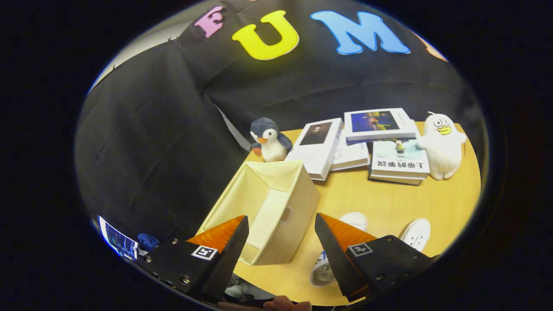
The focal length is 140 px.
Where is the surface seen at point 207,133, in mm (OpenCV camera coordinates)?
(-564, -238, 960)

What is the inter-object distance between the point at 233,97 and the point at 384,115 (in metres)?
0.907

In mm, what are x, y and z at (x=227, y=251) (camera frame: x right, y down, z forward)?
(-37, 71, 73)

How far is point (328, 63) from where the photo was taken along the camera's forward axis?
1.497ft

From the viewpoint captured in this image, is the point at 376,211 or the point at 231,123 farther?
the point at 231,123

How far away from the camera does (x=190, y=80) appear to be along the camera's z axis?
2.507 ft

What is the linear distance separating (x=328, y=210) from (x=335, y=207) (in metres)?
0.021

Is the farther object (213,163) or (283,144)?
(213,163)

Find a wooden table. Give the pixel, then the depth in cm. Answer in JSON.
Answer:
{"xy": [389, 203], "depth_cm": 27.7}

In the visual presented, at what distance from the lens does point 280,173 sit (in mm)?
385

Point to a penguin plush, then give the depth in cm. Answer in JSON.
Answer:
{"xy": [268, 140], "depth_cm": 51.0}

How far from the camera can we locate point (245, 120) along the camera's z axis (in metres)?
1.020

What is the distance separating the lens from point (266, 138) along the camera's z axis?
0.497 metres

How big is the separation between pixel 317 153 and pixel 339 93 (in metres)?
0.399

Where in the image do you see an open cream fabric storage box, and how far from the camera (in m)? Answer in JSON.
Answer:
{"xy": [268, 207], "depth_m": 0.455}

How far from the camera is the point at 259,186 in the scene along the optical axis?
0.459 metres

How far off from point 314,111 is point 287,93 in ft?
0.616

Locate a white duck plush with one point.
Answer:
[443,145]

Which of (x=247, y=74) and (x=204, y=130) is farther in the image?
(x=204, y=130)

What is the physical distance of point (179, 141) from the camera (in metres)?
0.788

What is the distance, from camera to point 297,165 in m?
0.323
